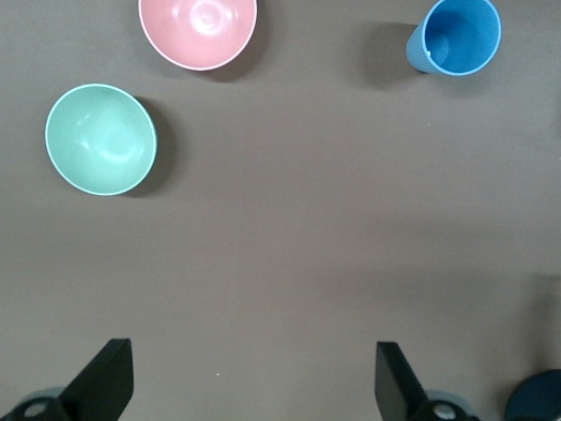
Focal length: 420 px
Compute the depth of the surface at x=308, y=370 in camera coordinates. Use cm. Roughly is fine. 63 centimeters
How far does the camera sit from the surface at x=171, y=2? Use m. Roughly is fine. 0.49 meters
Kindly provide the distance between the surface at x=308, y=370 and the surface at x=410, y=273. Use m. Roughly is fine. 0.21 meters
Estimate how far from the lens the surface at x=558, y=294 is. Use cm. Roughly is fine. 60 centimeters
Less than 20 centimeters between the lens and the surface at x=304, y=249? nope
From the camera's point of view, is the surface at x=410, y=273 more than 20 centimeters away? yep
